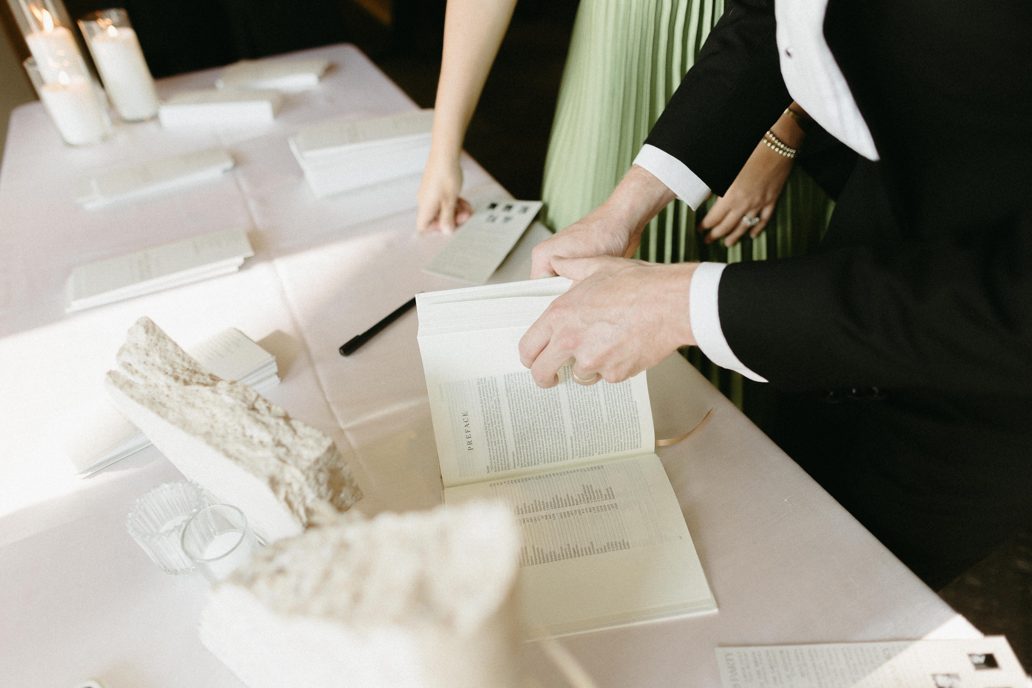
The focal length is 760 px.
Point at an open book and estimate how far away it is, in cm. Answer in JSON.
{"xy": [555, 466], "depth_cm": 63.0}
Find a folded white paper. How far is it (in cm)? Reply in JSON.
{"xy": [122, 437], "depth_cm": 66.0}
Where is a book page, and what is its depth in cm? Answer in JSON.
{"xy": [600, 545], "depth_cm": 56.9}
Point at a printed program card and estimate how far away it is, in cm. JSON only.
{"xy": [484, 241], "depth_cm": 90.7}
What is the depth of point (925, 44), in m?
0.591
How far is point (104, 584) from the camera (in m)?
0.576
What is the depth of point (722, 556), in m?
0.564
